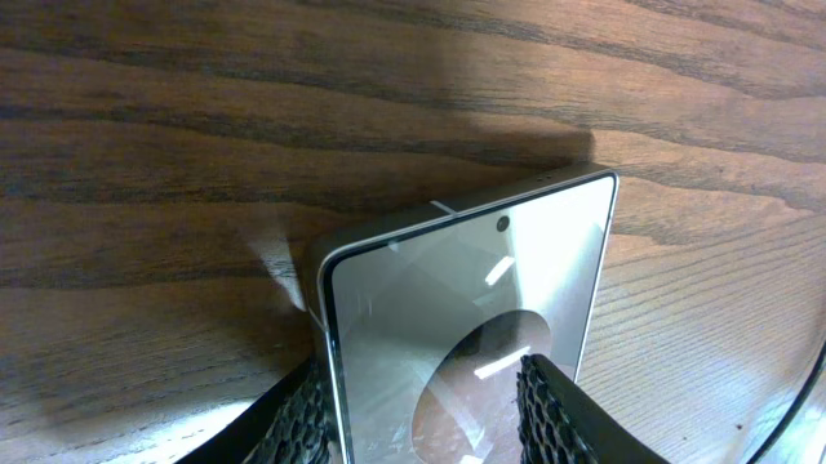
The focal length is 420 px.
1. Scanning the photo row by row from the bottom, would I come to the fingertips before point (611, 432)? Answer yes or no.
no
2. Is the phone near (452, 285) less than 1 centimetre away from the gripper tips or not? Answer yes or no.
no
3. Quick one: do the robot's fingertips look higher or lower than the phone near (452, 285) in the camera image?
lower
